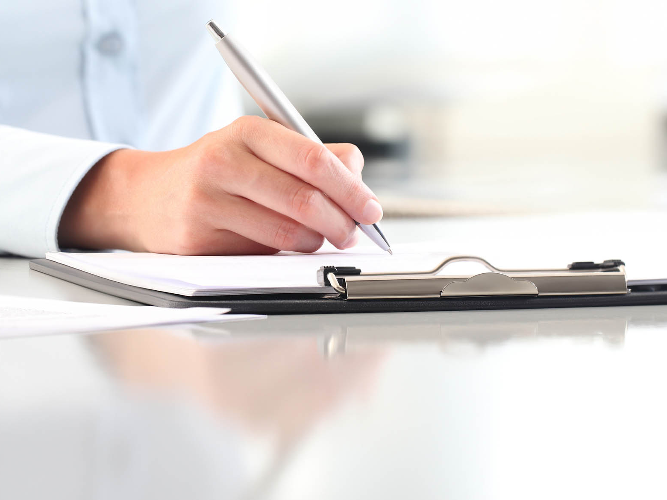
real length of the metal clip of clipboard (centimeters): 10.7
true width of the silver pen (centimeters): 1.2
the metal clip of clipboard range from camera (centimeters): 37.9
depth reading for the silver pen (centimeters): 47.9
